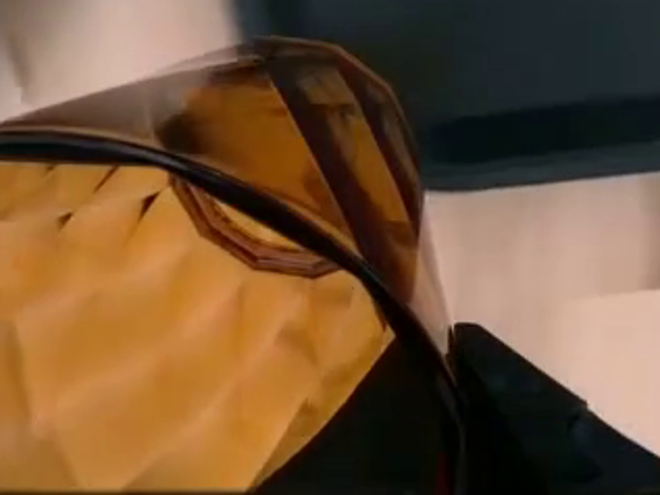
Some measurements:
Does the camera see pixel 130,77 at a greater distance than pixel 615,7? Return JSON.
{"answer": true}
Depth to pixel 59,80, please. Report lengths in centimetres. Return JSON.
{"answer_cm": 25.0}
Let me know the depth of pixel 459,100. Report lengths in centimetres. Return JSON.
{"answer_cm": 22.9}
